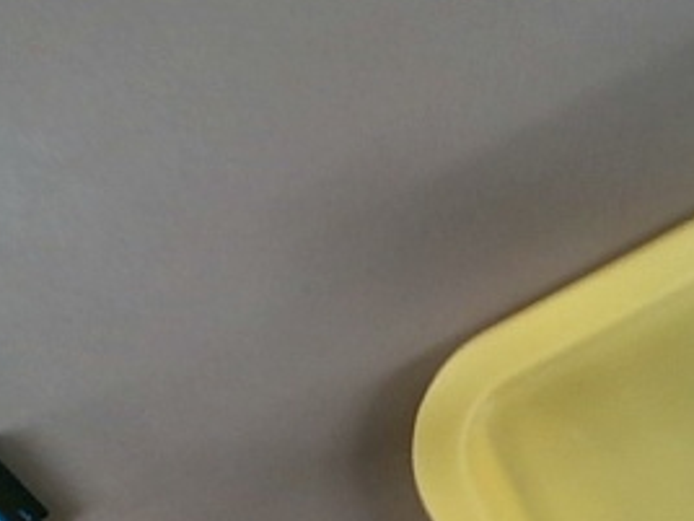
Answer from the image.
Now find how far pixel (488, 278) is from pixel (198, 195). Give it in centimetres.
8.8 cm.
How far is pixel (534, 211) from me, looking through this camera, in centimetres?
29.7 cm.
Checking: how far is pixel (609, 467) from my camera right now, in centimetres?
30.3 cm.
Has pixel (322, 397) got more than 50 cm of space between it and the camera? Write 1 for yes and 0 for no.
0
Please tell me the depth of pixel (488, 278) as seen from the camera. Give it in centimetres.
29.8 cm.
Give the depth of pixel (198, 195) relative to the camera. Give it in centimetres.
29.3 cm.
